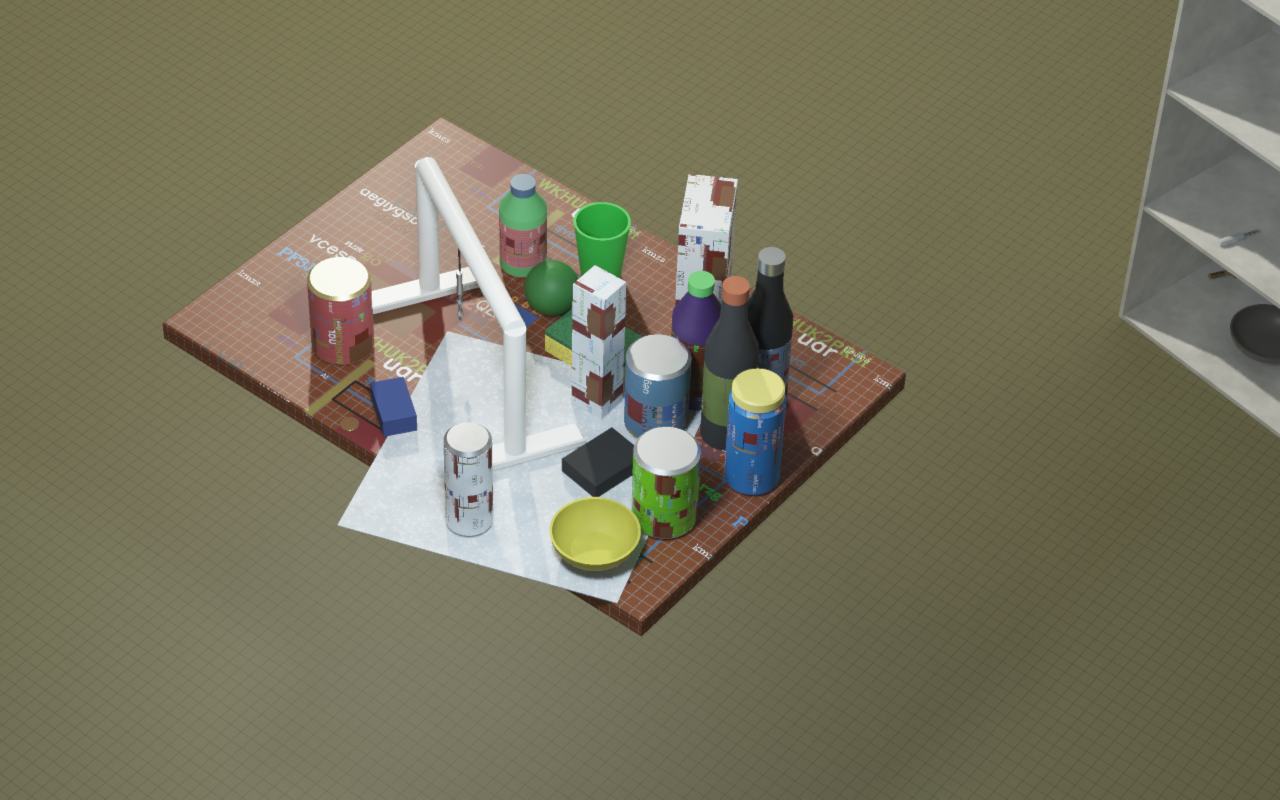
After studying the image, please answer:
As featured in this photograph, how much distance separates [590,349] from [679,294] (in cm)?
17.0

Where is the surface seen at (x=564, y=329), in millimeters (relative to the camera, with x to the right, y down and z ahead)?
(-89, -83, 3512)

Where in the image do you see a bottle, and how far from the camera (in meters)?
(522,227), 3.567 meters

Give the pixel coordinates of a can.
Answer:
(666, 482)

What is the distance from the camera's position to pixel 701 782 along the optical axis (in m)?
4.176

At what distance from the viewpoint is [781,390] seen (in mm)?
3289

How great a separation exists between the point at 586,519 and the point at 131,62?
2.230 m

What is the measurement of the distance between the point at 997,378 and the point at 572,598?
823 millimetres

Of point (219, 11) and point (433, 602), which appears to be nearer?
point (433, 602)

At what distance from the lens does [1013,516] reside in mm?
4550

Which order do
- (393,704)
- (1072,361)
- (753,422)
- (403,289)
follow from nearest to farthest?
1. (753,422)
2. (403,289)
3. (393,704)
4. (1072,361)

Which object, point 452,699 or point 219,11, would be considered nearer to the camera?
point 452,699

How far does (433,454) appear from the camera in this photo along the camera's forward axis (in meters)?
3.408

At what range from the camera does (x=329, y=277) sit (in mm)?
3453

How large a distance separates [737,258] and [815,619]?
2.588ft

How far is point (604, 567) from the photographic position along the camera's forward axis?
325.8 cm

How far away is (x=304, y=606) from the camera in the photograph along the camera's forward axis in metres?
4.384

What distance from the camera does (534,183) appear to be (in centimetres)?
355.3

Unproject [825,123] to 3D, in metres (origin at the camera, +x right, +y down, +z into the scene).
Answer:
(0.322, -0.480, 5.196)
